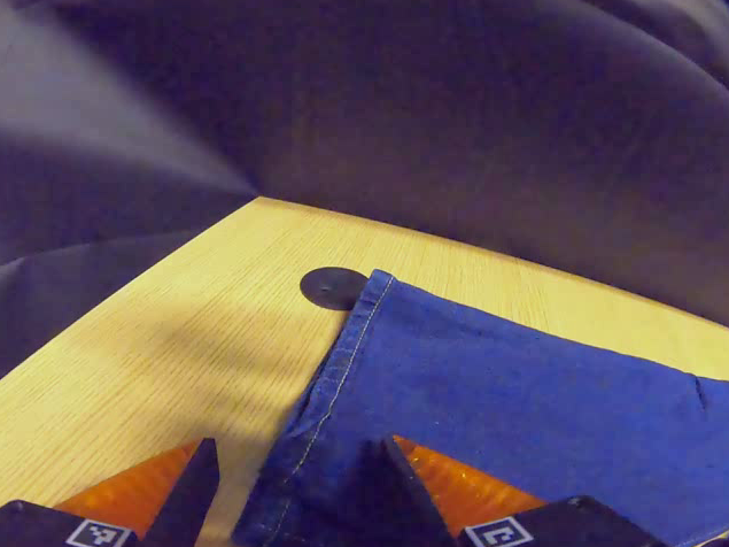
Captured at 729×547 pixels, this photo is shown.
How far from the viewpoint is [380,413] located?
0.607 feet

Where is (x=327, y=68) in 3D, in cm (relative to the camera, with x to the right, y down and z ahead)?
(-2.0, -17.5, 23.6)

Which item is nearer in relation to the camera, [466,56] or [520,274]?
[466,56]

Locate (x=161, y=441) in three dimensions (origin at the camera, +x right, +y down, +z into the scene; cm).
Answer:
(-9.9, 9.8, 14.6)

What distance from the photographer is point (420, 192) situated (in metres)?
0.318

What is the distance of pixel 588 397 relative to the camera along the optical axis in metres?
0.215

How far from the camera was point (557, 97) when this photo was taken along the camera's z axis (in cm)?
20.9

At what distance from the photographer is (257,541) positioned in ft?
0.370

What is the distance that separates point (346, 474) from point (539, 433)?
122 mm

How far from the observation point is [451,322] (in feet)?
0.834

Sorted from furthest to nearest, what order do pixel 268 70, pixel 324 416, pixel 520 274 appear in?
pixel 520 274 → pixel 268 70 → pixel 324 416

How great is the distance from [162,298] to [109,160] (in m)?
0.187

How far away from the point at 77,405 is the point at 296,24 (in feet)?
1.048

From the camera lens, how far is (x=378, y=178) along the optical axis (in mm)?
317

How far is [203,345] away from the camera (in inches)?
8.14

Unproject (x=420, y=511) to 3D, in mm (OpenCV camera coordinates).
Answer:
(21, 79, 88)

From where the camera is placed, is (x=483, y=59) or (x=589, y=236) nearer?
(x=483, y=59)

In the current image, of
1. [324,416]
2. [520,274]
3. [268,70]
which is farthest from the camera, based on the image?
[520,274]

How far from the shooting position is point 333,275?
286 millimetres

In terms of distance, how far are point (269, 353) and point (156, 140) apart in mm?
257

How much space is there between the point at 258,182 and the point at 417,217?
16.2 centimetres

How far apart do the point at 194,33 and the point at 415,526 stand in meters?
0.366
